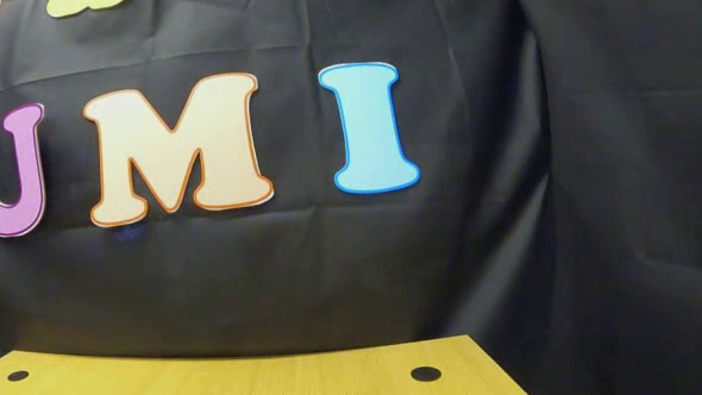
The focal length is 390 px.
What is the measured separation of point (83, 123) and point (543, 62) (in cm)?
106.6

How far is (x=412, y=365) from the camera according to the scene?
630 millimetres

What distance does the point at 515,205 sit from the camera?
78.6 centimetres

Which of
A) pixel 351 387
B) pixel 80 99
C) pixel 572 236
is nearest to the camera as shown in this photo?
pixel 351 387

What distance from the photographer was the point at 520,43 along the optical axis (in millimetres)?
841

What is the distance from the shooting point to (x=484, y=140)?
2.567 feet

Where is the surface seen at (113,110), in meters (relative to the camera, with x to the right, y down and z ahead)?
(-0.478, -0.232, 0.671)

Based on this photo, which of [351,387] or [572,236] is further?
[572,236]

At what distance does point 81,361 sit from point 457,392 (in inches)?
31.20

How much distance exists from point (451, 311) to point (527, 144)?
45.0 cm

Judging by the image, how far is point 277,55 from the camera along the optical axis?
76.1 cm

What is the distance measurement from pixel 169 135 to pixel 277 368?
1.852 feet

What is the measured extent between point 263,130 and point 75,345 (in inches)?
26.94

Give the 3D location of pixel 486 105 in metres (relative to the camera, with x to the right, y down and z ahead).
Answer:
(0.304, -0.238, 0.793)

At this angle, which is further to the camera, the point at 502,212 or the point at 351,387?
the point at 502,212

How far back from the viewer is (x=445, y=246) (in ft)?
2.455

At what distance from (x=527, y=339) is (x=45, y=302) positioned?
112.0 cm

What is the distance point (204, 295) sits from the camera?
0.675 meters

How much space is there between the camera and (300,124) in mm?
736

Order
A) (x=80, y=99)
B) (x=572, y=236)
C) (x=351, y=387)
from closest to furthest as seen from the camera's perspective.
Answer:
(x=351, y=387), (x=80, y=99), (x=572, y=236)

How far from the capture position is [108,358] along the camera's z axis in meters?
0.644

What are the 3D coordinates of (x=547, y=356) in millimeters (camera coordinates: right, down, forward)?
(510, 405, 779)
